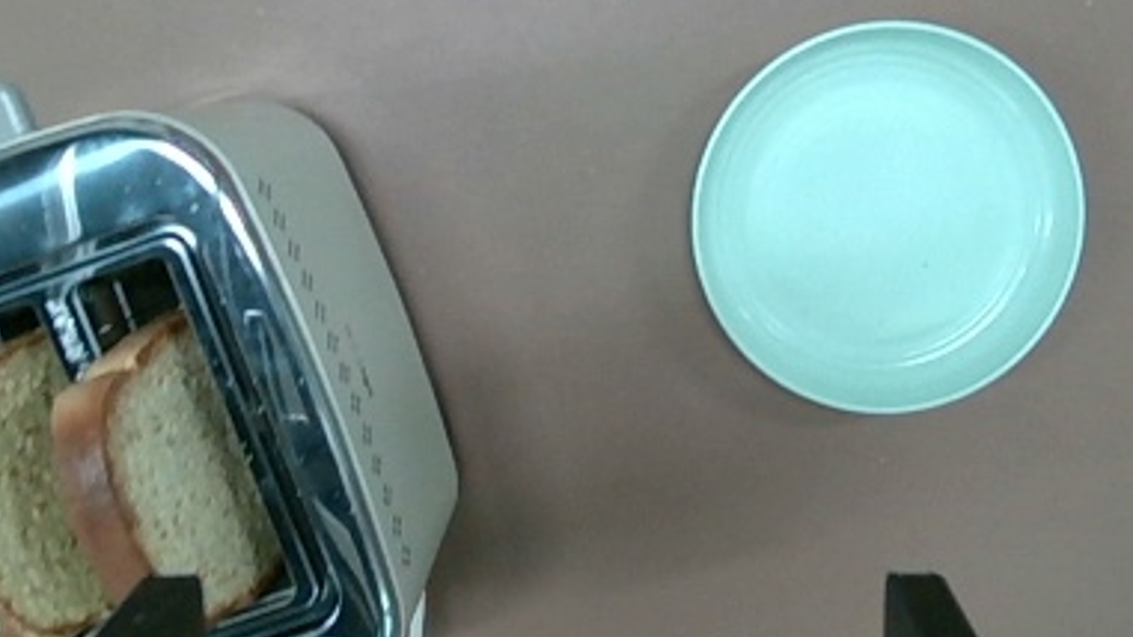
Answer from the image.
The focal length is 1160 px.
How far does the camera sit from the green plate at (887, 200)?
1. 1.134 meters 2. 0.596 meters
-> 2. 0.596 meters
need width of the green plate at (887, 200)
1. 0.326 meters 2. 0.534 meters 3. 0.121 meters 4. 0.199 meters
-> 4. 0.199 meters
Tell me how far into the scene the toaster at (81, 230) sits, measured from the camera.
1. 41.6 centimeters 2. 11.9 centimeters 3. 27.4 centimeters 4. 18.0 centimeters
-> 1. 41.6 centimeters
